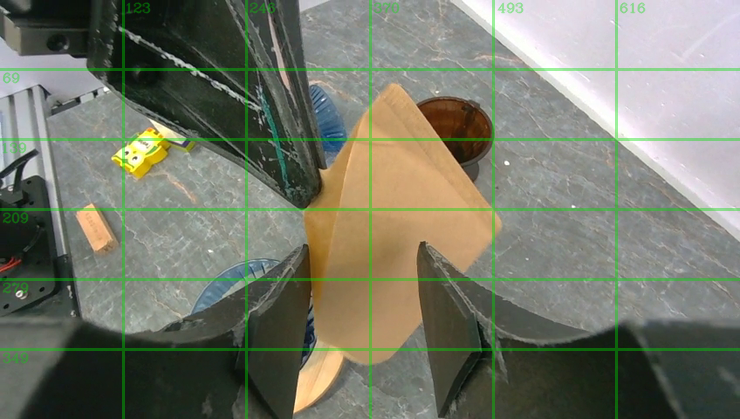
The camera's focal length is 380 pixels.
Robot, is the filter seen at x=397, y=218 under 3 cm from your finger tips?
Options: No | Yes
Yes
